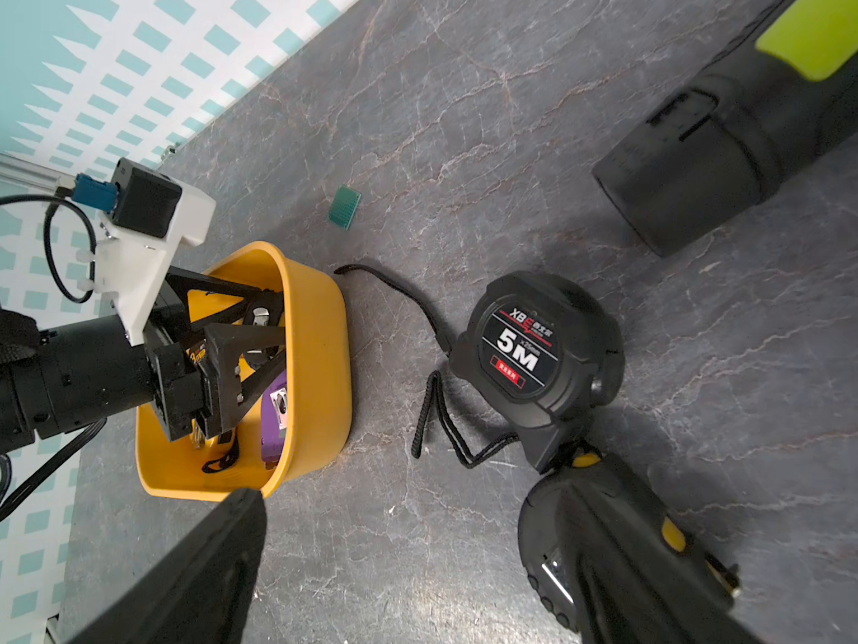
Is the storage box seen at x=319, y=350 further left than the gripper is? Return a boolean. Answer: true
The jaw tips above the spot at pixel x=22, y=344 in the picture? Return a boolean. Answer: false
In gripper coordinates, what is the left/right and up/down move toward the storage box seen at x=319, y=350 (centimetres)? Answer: 6.4 to the left, 5.5 down
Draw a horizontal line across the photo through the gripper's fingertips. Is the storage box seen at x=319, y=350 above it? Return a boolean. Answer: true
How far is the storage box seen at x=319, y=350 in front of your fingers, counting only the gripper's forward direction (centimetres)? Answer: 15.5
